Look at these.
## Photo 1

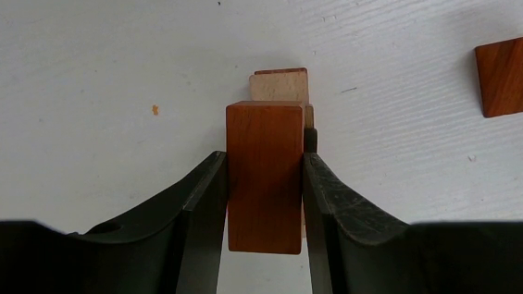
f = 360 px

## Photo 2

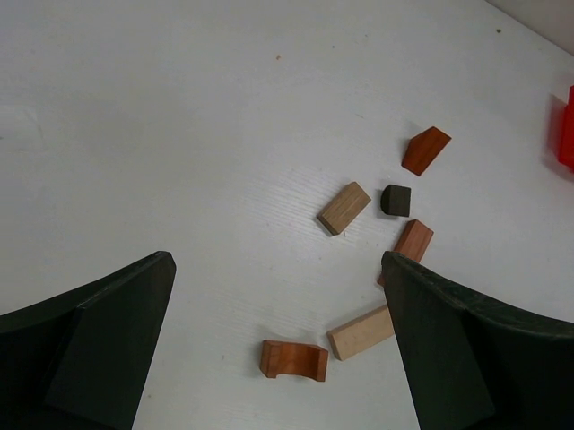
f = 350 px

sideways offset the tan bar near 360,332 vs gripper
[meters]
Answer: 0.082 metres right.
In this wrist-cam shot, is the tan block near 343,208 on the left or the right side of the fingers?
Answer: Right.
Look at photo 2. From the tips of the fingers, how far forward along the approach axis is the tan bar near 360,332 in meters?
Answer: 0.059 metres.
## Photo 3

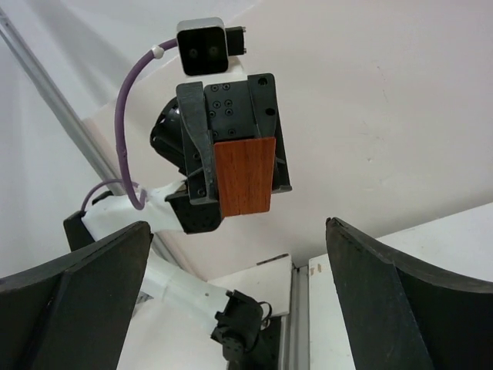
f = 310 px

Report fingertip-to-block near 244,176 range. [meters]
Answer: 0.031 metres.
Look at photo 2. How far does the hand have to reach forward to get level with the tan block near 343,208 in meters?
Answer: 0.172 metres.
